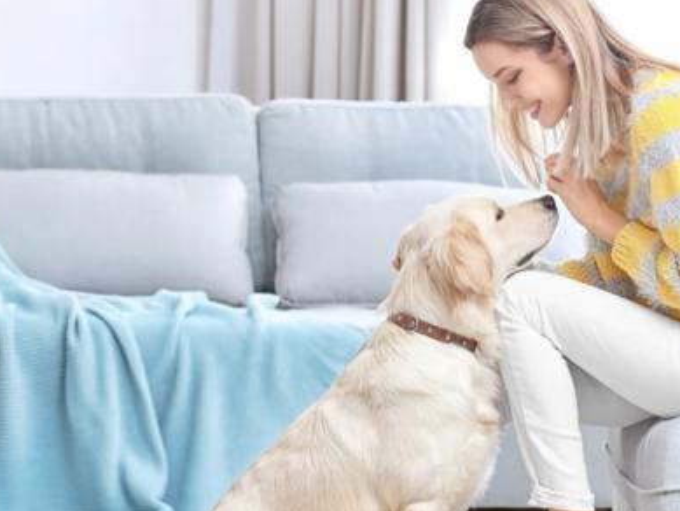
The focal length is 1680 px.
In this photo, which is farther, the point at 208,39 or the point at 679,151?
the point at 208,39

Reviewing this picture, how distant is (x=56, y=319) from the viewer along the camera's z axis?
3619 millimetres

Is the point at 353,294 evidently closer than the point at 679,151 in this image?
No

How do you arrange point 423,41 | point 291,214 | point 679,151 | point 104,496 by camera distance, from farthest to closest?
1. point 423,41
2. point 291,214
3. point 104,496
4. point 679,151

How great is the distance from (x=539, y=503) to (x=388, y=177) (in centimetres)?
221

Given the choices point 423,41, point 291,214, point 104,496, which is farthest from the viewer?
point 423,41

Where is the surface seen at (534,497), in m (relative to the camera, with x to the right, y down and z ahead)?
(0.27, 0.34, 2.38)

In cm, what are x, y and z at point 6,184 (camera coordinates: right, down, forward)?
(-84, -18, 422)

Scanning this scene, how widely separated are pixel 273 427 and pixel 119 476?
1.13ft

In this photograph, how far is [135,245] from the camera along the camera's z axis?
13.8 feet

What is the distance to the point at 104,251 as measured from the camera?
4178 millimetres

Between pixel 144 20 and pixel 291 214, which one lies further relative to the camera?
pixel 144 20

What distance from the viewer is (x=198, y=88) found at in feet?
17.7

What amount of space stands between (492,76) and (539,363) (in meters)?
0.45

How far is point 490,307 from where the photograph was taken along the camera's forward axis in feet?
7.85

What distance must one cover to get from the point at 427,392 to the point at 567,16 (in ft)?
1.96

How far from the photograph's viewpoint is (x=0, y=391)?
354 cm

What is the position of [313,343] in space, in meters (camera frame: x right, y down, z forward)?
(-0.06, 0.19, 3.63)

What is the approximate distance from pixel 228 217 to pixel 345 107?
52cm

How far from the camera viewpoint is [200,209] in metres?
4.27

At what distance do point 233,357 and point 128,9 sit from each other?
192 cm

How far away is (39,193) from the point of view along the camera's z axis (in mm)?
4216

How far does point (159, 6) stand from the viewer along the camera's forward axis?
528cm
